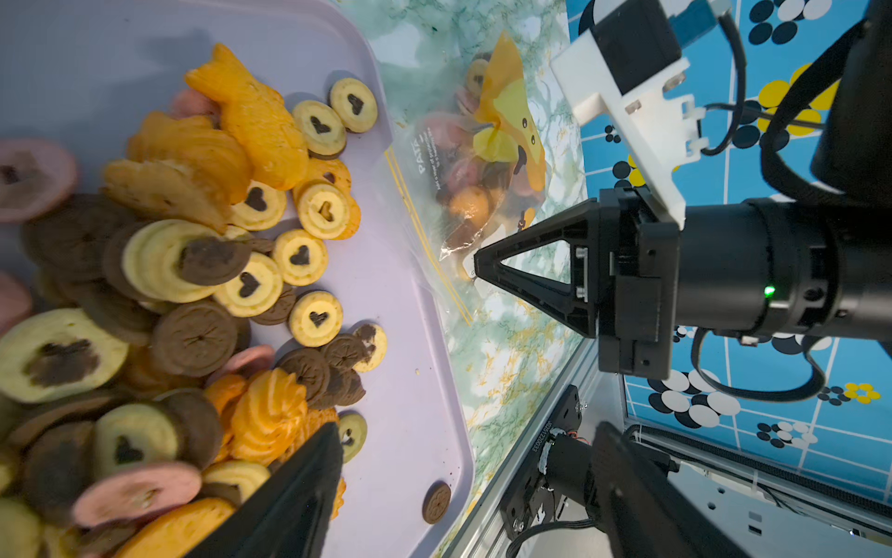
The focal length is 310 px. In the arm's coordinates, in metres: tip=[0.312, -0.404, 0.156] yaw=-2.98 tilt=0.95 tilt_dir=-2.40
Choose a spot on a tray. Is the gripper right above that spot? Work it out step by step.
Tray: at (97, 61)
Where the gripper would land: (294, 358)
Gap right in the picture ≈ -0.071 m
Gap up in the picture ≈ 0.127 m
Picture right, in the arm's axes = (cos(yaw), sin(yaw)) = (cos(-2.98), sin(-2.98)) = (-0.987, -0.161)
Picture up, in the arm's axes = (-sin(yaw), cos(yaw)) = (0.161, -0.987)
Move = gap right * picture right + gap up * picture up = -0.071 * (-0.987, -0.161) + 0.127 * (0.161, -0.987) = (0.091, -0.114) m
Goal = tip + move = (0.312, -0.404) + (0.091, -0.114) = (0.403, -0.518) m
Distance to move = sqrt(0.091^2 + (-0.114)^2) = 0.146 m
Lined up (within 0.02 m)? 0.146 >= 0.02, so no
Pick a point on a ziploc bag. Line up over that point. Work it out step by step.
Ziploc bag: at (466, 157)
Where the gripper would land: (294, 358)
Gap right in the picture ≈ 0.120 m
Gap up in the picture ≈ 0.127 m
Picture right, in the arm's axes = (cos(yaw), sin(yaw)) = (cos(-2.98), sin(-2.98)) = (-0.987, -0.161)
Picture up, in the arm's axes = (-sin(yaw), cos(yaw)) = (0.161, -0.987)
Move = gap right * picture right + gap up * picture up = 0.120 * (-0.987, -0.161) + 0.127 * (0.161, -0.987) = (-0.098, -0.145) m
Goal = tip + move = (0.312, -0.404) + (-0.098, -0.145) = (0.214, -0.549) m
Distance to move = sqrt((-0.098)^2 + (-0.145)^2) = 0.175 m
Lined up before moving (within 0.02 m)? 0.175 >= 0.02, so no
